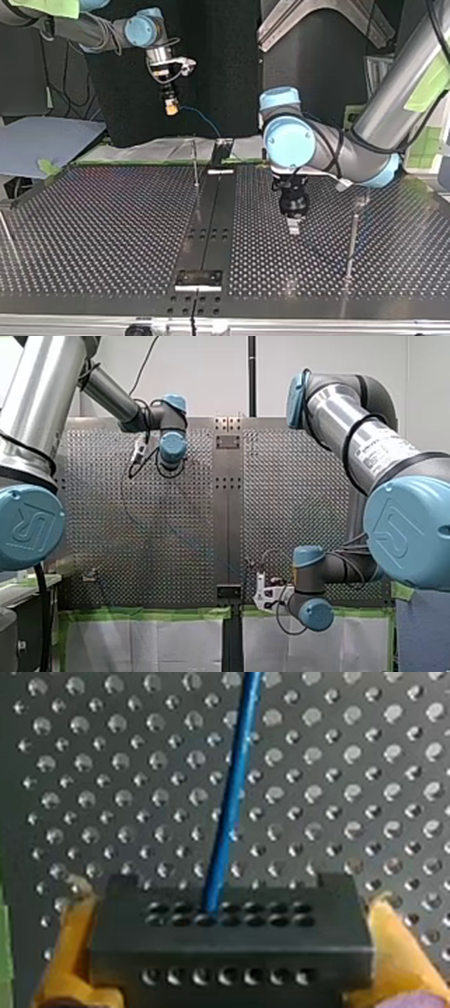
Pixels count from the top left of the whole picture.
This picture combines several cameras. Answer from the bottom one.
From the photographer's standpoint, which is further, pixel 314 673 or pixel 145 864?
pixel 145 864

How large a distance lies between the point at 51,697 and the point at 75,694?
0.041 ft

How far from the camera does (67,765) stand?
0.41 meters

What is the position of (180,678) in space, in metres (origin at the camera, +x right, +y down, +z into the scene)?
(-0.022, -0.081, 0.395)

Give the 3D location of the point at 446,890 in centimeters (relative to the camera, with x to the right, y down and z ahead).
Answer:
(11.6, 2.7, 41.8)

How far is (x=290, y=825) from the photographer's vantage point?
1.357 ft

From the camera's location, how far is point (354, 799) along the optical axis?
1.339 feet

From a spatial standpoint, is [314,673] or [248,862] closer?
[314,673]

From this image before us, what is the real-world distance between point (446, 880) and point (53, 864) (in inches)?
8.26

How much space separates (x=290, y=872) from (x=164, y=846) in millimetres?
69

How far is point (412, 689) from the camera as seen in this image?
39.0 centimetres

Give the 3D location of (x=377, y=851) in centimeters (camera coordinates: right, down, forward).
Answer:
(8.0, 0.6, 41.6)

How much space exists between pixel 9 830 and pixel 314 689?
0.590 ft

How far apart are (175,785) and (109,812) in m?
0.04

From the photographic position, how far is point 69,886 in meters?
0.43

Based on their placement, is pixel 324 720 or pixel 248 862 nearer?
pixel 324 720

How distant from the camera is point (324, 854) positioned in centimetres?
41.7

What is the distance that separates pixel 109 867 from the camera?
43.0 centimetres

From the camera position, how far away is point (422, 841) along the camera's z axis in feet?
1.35

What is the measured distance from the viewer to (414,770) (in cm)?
40.4

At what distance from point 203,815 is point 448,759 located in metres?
0.13
